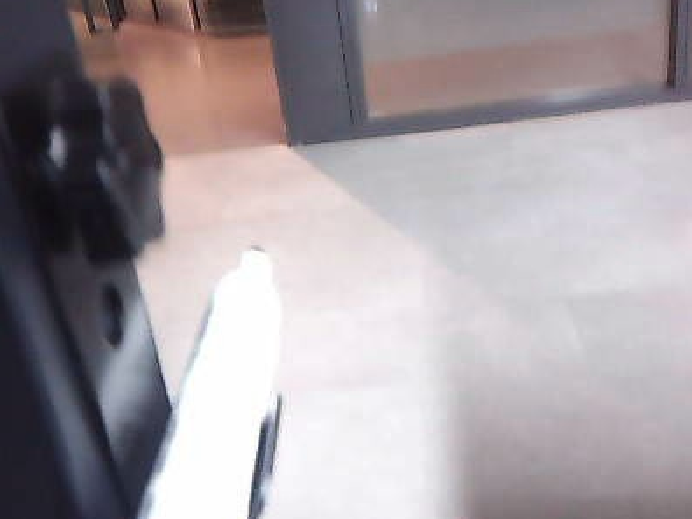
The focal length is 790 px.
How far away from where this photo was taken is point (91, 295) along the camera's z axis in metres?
0.10

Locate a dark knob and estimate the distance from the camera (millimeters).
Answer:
[95,169], 94 millimeters

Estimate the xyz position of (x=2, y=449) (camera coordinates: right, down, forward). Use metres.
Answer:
(-0.045, 0.025, 0.103)

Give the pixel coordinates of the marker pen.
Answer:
[218,440]

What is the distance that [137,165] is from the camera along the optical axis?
10.2 centimetres

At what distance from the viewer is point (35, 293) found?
0.308 feet

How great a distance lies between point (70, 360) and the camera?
0.327 ft

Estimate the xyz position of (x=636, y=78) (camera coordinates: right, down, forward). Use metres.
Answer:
(0.780, -0.489, 2.222)

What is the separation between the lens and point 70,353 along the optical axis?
0.327 feet

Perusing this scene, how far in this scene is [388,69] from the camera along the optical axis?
2.12 meters

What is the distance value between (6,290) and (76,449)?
0.03 meters

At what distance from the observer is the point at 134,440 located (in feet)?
0.38

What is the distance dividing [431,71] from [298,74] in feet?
1.17

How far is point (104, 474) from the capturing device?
4.25 inches

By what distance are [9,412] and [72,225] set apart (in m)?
0.03

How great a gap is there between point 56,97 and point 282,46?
2.02 metres
